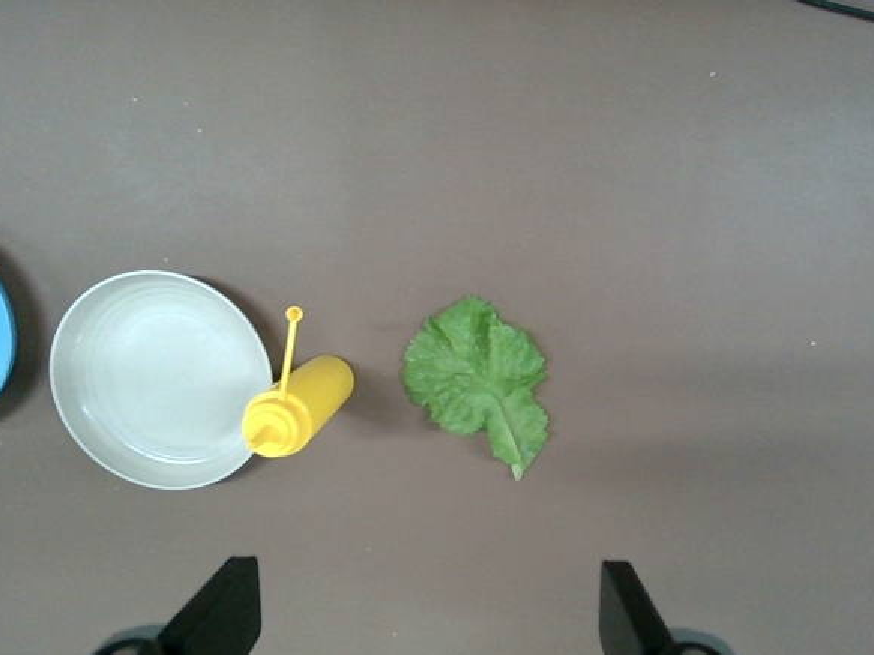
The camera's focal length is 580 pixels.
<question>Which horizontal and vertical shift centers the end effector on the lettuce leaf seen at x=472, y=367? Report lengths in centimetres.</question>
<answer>right 1.3cm, up 1.5cm</answer>
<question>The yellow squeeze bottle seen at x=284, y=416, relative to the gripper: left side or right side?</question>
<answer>left</answer>
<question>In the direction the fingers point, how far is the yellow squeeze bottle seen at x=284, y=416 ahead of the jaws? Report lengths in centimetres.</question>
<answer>22.2cm</answer>
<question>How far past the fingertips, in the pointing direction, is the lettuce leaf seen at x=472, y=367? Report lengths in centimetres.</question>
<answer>35.7cm</answer>
